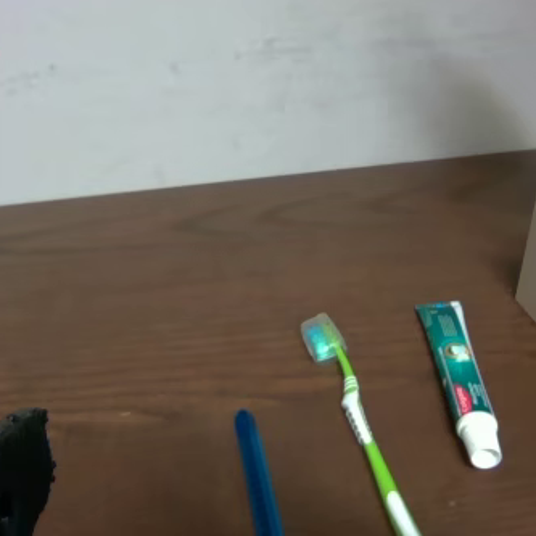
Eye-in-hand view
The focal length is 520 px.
Edge to edge, how wide is the small toothpaste tube at [440, 316]? Reply in plain English.
23 mm
How far from the camera would you say the green toothbrush is? Reply in plain English.
Estimated at 363 mm.
